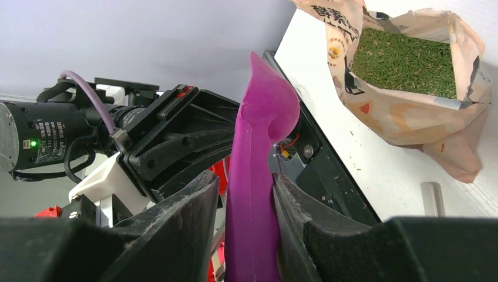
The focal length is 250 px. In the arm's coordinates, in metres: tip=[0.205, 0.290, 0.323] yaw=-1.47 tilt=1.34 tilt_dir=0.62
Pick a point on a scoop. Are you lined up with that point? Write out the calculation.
Scoop: at (268, 110)
Where the gripper would land if lowered vertically: (495, 173)
Error right in the picture ≈ -0.004 m
Error up in the picture ≈ 0.040 m
Picture right, in the arm's axes = (cos(yaw), sin(yaw)) = (cos(-1.47), sin(-1.47)) = (0.101, -0.995)
Picture up, in the arm's axes = (-sin(yaw), cos(yaw)) = (0.995, 0.101)
Move = error right × picture right + error up × picture up = -0.004 × (0.101, -0.995) + 0.040 × (0.995, 0.101) = (0.039, 0.008) m
Goal = tip + move = (0.205, 0.290) + (0.039, 0.008) = (0.244, 0.298) m
Length of the move = √(0.039² + 0.008²) = 0.040 m
Lined up (within 0.02 m)? 0.040 ≥ 0.02, so no
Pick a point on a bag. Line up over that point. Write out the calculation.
Bag: at (426, 123)
Where the gripper would land if lowered vertically: (495, 173)
Error right in the picture ≈ -0.007 m
Error up in the picture ≈ 0.049 m
Picture right, in the arm's axes = (cos(yaw), sin(yaw)) = (cos(-1.47), sin(-1.47)) = (0.101, -0.995)
Picture up, in the arm's axes = (-sin(yaw), cos(yaw)) = (0.995, 0.101)
Move = error right × picture right + error up × picture up = -0.007 × (0.101, -0.995) + 0.049 × (0.995, 0.101) = (0.048, 0.012) m
Goal = tip + move = (0.205, 0.290) + (0.048, 0.012) = (0.253, 0.302) m
Length of the move = √(0.048² + 0.012²) = 0.049 m
Lined up before moving (within 0.02 m)? 0.049 ≥ 0.02, so no
